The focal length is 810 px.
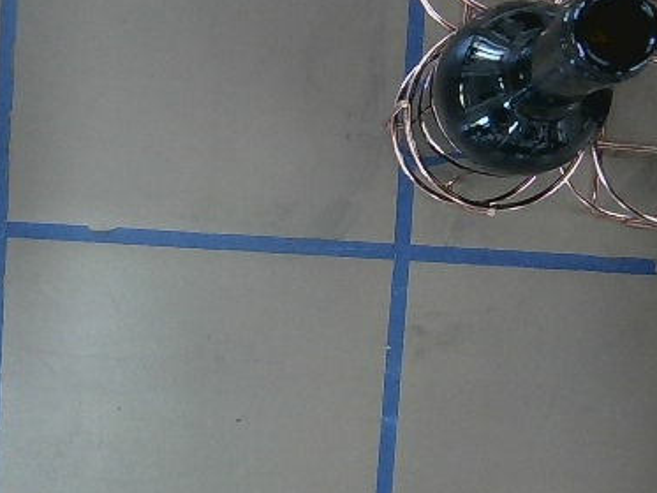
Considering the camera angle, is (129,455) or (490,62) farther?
(129,455)

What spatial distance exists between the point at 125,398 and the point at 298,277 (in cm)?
13.0

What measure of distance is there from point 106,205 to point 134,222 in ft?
0.07

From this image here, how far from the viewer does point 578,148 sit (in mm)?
326

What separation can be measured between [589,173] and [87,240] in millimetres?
306

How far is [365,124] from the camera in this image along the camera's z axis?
1.598ft

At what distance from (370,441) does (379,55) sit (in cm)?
23.5

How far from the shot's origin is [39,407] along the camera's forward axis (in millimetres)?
501

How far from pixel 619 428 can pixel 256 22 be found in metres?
0.33

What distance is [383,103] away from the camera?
0.49 meters

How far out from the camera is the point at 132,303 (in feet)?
1.63

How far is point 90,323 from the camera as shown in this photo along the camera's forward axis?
49.6 centimetres

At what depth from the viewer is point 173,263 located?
49.3 cm

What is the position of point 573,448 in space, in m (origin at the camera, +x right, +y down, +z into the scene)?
(0.150, 0.124, 0.505)

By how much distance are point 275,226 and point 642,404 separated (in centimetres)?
24.9

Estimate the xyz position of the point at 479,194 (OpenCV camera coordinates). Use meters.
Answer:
(0.091, -0.031, 0.489)

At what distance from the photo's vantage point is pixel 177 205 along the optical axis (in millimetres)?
491

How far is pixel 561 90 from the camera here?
273 millimetres

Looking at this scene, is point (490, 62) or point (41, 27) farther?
point (41, 27)

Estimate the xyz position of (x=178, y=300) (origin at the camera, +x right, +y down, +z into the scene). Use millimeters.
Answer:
(-91, 33, 495)
